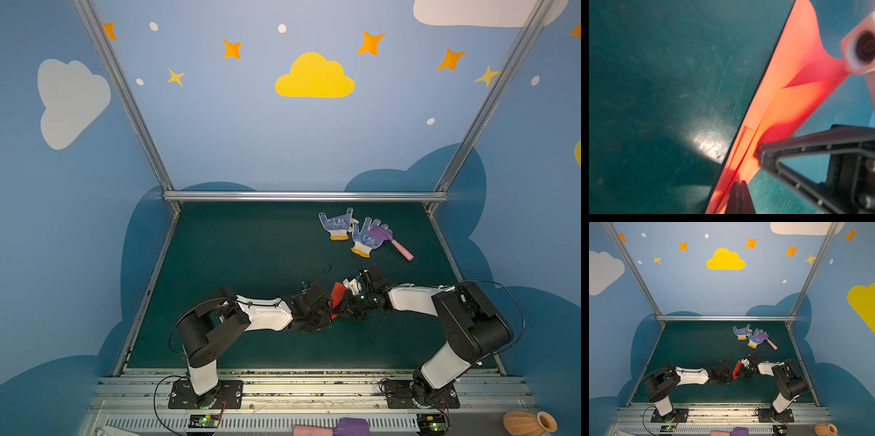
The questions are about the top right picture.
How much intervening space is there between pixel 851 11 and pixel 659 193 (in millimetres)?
243

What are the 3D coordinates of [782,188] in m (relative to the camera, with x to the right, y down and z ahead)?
(0.059, 0.088, 0.132)

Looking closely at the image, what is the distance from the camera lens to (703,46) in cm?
6.4

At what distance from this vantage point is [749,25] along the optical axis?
0.075 meters

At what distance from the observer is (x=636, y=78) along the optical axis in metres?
0.054

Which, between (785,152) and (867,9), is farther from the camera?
(867,9)

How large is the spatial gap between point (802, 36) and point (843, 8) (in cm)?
8.3

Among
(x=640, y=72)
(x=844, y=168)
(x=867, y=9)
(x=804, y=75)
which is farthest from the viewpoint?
(x=867, y=9)

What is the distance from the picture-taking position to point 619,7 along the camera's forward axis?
4.8 centimetres

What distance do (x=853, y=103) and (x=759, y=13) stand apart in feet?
0.812

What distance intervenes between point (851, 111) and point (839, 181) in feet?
0.659

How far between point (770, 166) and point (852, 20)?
0.193 meters

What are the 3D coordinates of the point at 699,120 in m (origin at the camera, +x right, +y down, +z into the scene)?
(-0.018, 0.008, 0.070)

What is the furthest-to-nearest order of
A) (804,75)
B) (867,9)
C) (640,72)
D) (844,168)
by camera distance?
(867,9) > (804,75) > (844,168) > (640,72)

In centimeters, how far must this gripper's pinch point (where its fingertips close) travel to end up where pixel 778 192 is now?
7.0

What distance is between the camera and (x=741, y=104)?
8.2cm

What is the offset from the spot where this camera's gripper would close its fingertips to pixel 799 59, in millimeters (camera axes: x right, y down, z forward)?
(52, -92, 8)

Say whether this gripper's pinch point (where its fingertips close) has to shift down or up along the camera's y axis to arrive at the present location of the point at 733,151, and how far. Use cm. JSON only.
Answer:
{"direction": "up", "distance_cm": 2.5}

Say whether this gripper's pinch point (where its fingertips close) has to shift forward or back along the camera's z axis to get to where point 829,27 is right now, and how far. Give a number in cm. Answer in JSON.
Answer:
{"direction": "forward", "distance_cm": 2.6}

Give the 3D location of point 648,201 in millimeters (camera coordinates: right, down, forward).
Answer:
(-43, 46, 63)

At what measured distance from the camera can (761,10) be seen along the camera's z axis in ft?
0.252

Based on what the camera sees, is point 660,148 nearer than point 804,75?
Yes

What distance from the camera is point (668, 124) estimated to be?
6.3cm

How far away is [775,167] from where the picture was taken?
8.9 cm

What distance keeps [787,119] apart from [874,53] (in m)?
0.071

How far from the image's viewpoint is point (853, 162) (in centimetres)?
7.1
